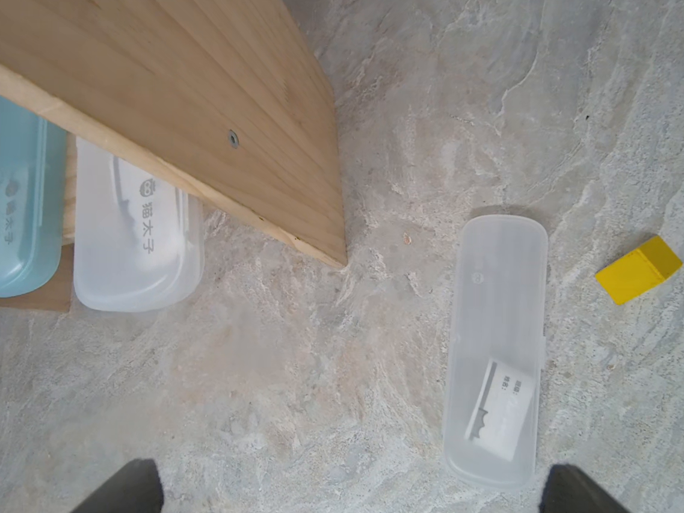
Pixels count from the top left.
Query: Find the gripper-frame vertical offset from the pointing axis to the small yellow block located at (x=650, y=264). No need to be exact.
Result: You'd move 0.06 meters down.
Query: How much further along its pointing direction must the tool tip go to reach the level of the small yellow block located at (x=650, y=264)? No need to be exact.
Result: The small yellow block located at (x=650, y=264): 0.22 meters.
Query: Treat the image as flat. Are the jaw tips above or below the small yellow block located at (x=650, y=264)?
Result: The jaw tips appear below the small yellow block located at (x=650, y=264) in the image.
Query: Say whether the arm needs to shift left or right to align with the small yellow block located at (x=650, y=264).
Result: Right for the small yellow block located at (x=650, y=264).
